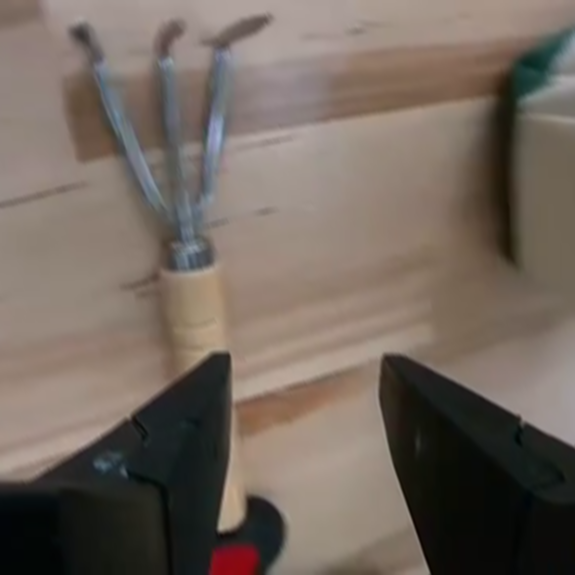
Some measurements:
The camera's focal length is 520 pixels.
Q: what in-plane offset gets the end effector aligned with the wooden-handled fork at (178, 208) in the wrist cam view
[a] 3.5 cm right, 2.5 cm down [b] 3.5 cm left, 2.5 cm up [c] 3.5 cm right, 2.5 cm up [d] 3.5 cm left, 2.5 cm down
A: [b] 3.5 cm left, 2.5 cm up
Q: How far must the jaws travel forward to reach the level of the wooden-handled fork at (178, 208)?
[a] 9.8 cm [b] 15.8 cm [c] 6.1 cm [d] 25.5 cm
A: [c] 6.1 cm
